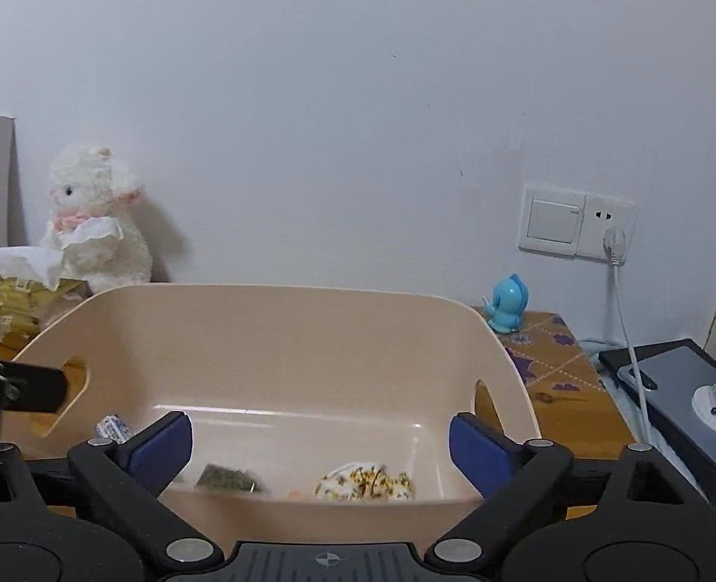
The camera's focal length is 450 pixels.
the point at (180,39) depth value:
50.2 centimetres
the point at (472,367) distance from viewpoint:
30.9 centimetres
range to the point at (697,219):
54.3 centimetres
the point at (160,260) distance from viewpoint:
62.8 centimetres
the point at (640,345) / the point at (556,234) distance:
22.1 centimetres
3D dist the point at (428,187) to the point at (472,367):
31.6 centimetres
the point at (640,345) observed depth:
58.4 centimetres
